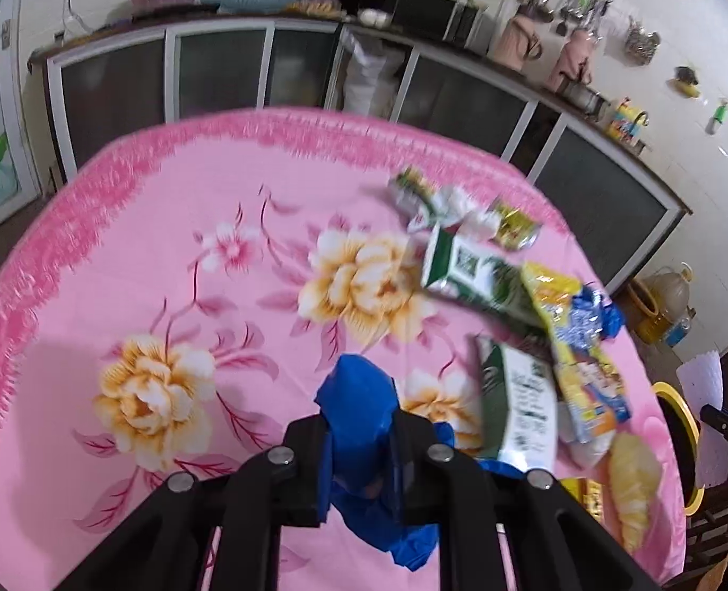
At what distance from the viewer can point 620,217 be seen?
0.99 metres

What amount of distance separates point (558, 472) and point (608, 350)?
0.22 meters

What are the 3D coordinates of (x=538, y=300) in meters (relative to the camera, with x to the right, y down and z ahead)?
(0.168, 0.003, 0.282)

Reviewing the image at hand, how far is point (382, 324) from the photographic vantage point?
265 millimetres

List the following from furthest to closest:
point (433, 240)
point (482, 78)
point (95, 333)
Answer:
point (482, 78)
point (433, 240)
point (95, 333)

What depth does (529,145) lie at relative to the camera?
1131 mm

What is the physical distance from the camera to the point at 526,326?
0.30 metres

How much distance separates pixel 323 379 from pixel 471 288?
162mm

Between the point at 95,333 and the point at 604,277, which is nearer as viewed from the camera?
the point at 95,333

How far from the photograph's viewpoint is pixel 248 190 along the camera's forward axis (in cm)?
34.0

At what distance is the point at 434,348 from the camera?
26.2 centimetres

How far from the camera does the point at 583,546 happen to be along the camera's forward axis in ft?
0.14

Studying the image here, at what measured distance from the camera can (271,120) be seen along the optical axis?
490 millimetres

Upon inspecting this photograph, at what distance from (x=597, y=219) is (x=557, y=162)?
0.928 feet

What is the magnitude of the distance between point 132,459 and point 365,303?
0.21 metres

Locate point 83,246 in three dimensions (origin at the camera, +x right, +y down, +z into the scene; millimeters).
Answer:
(-265, -51, 222)

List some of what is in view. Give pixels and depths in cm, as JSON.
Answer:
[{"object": "pink flowered tablecloth", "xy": [171, 248], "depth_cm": 25.7}, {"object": "crumpled blue glove", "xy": [357, 402], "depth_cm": 10.0}]

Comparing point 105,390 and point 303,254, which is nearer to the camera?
point 105,390
